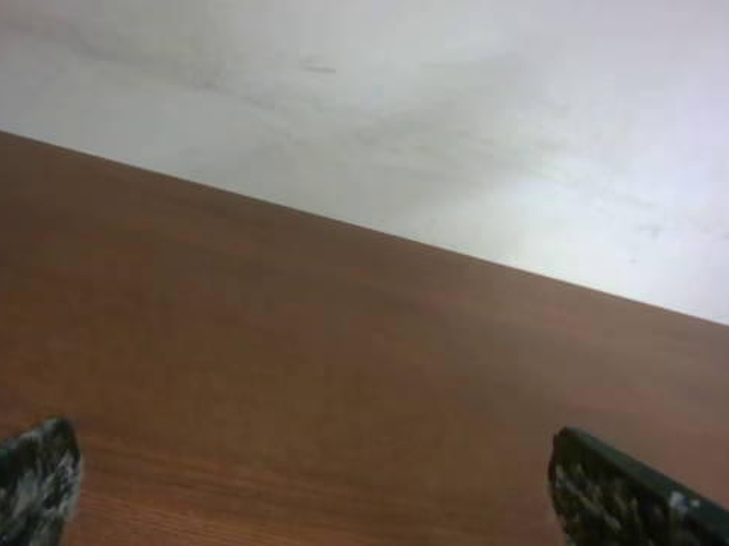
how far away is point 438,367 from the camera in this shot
Somewhere near 42.6 cm.

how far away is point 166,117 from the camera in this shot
Somewhere near 57.0 cm.

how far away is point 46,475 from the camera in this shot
Somewhere near 7.8 cm.

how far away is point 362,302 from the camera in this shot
Somewhere near 47.9 cm.

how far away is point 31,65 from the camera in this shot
Somewhere near 53.9 cm.

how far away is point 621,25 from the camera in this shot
Somewhere near 53.0 cm.

